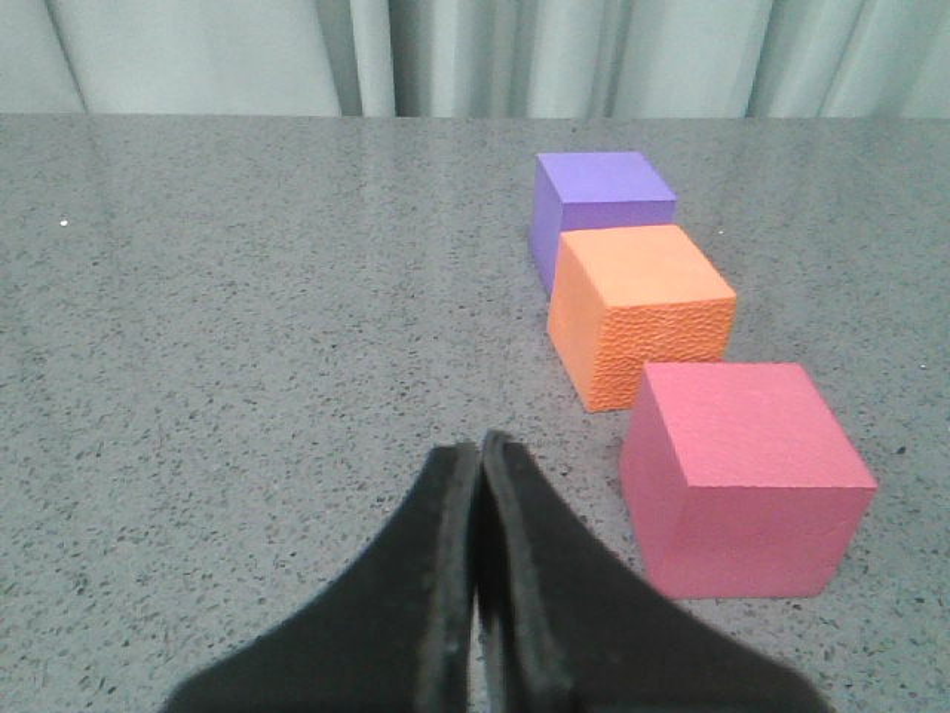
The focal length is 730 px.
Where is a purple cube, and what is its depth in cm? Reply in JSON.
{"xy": [585, 192], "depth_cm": 37.6}
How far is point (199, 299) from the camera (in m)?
0.385
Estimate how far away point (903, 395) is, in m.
0.347
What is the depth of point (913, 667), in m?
0.238
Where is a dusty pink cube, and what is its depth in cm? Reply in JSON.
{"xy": [750, 489], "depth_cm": 22.2}
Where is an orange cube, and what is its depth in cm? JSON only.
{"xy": [639, 297], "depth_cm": 29.9}
